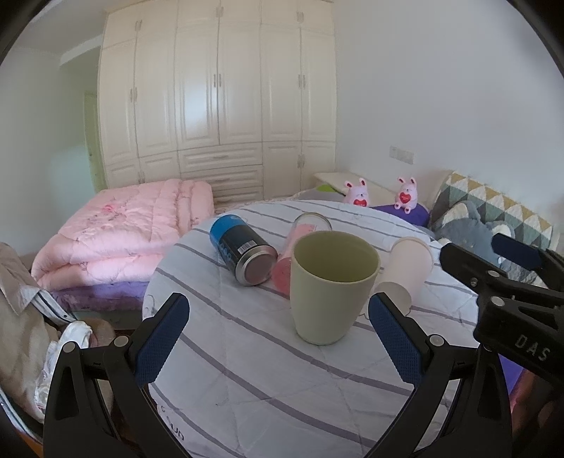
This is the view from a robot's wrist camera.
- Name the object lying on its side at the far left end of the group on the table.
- It is a dark blue can with a silvery end.
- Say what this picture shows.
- The picture shows a gripper's view of cups and a can on a striped table in a room with white cabinets and pink bedding.
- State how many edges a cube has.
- A cube has twelve edges.
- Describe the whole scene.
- A robot gripper with black jaws reaches over a pale striped table holding several cups and a can. Behind the table are tall white cabinets and pink bedding, with two small pink figures and patterned cushions toward the right. A person's hand is partly visible at the right edge.
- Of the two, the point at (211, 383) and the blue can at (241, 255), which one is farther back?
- the blue can at (241, 255)
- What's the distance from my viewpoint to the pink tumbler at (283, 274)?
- approx. 9.7 inches
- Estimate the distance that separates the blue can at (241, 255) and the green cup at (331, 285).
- approx. 5.6 inches
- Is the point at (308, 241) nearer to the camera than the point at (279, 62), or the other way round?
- the point at (308, 241)
